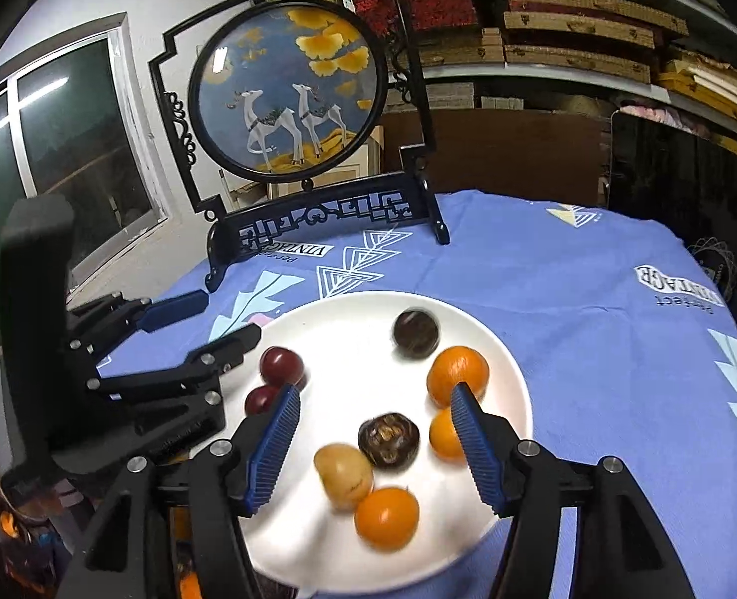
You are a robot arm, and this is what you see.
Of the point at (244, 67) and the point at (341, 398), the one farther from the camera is the point at (244, 67).
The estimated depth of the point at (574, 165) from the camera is 31.1in.
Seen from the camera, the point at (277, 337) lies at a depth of 11.3in.
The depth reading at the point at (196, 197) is 17.4in.
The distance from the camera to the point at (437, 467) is 7.1in.
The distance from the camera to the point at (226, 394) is 9.6in.
